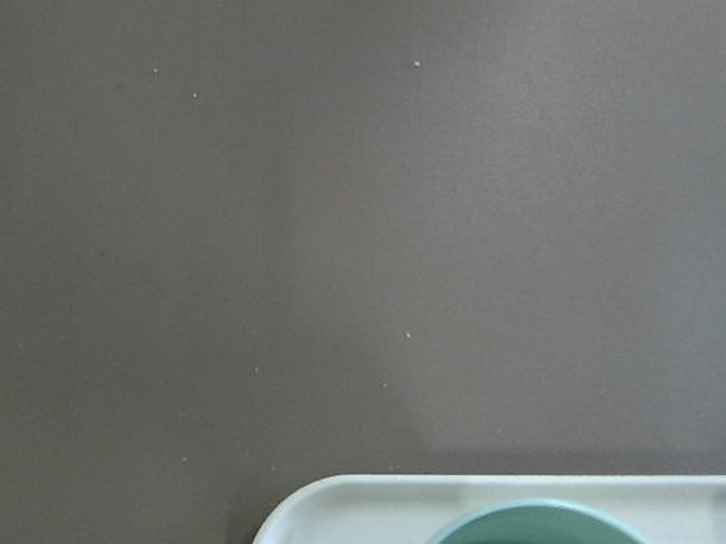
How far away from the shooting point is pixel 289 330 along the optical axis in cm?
24.4

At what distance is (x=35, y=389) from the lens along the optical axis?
0.226m

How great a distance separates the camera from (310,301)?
0.247 metres

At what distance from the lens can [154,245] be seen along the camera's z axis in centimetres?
24.3

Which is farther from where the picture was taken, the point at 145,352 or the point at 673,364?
the point at 673,364

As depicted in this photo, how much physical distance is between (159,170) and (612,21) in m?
0.194

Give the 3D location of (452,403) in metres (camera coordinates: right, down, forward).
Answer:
(0.032, 0.048, 0.246)

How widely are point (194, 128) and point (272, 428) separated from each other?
114 millimetres

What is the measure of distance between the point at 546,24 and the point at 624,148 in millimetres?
60

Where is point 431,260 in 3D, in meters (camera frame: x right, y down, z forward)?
(0.026, -0.004, 0.258)

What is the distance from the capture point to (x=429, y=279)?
0.839ft

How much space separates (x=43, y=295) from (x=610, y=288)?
20.9 centimetres

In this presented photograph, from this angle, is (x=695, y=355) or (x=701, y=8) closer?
(x=695, y=355)

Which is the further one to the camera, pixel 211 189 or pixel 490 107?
pixel 490 107

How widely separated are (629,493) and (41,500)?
20.5 cm

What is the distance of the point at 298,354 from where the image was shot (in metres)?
0.242

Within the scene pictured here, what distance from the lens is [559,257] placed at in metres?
0.265

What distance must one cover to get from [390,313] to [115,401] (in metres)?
0.102

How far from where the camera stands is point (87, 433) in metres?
0.225

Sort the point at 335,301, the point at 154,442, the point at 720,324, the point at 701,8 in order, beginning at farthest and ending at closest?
the point at 701,8 > the point at 720,324 > the point at 335,301 > the point at 154,442

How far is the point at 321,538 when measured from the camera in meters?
0.228

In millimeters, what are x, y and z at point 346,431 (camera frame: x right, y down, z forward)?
(-6, 57, 239)

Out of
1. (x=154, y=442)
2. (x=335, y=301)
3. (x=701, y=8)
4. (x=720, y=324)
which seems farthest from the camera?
(x=701, y=8)
